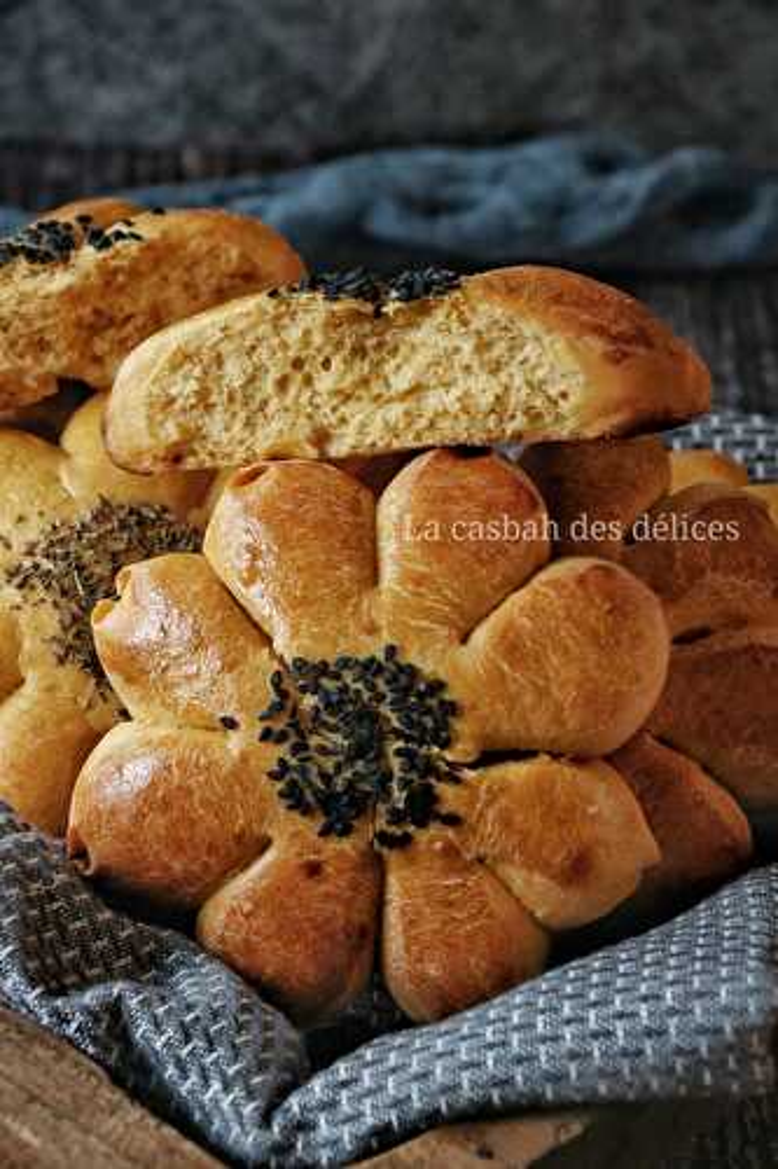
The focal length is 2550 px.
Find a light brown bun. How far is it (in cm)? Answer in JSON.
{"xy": [403, 375], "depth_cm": 54.1}
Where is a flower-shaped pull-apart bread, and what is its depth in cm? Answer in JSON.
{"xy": [372, 732], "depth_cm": 51.2}
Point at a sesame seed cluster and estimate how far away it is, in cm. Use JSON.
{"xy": [360, 744], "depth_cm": 51.2}
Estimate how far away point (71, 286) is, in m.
0.590
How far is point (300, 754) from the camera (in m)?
0.514
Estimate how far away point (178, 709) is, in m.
0.523
